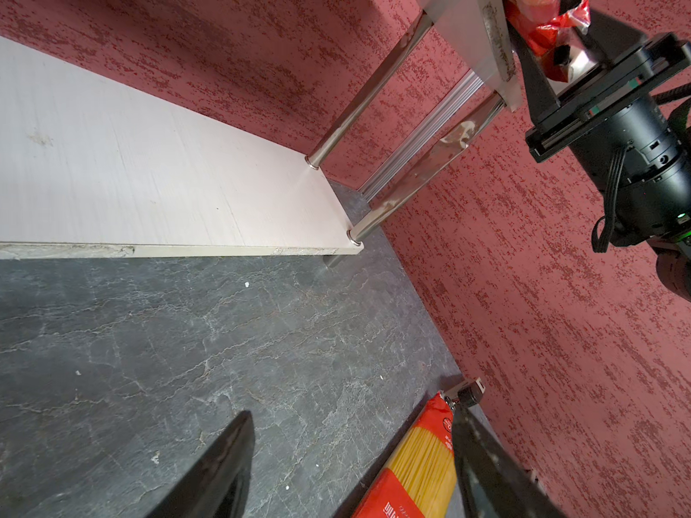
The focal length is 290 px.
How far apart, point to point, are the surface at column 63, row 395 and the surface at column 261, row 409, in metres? 0.147 meters
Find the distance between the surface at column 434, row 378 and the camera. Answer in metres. 0.535 meters
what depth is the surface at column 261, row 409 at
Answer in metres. 0.288 meters
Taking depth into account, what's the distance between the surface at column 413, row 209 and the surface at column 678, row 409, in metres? 0.603 meters
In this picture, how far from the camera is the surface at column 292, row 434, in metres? 0.294 meters
